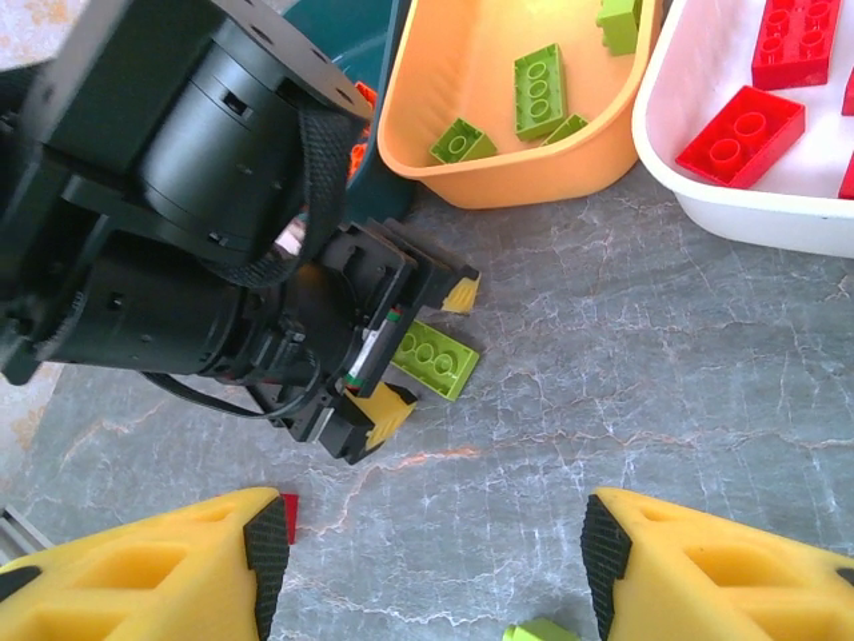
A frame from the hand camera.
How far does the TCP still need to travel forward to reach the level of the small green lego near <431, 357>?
20.5 cm along the approach axis.
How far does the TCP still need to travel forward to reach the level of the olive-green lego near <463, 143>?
29.6 cm along the approach axis.
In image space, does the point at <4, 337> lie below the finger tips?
No.
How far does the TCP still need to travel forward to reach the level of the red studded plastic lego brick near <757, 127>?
19.5 cm along the approach axis.
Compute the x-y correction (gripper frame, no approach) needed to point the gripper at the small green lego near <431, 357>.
Move 0.1 cm left and 8.8 cm down.
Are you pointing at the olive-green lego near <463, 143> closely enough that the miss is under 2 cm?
No.
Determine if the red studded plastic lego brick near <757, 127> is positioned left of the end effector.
No.
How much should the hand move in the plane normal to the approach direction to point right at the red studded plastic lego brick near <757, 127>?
Go 15.6 cm right and 4.5 cm up.
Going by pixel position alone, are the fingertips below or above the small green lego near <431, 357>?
The fingertips appear below the small green lego near <431, 357> in the picture.
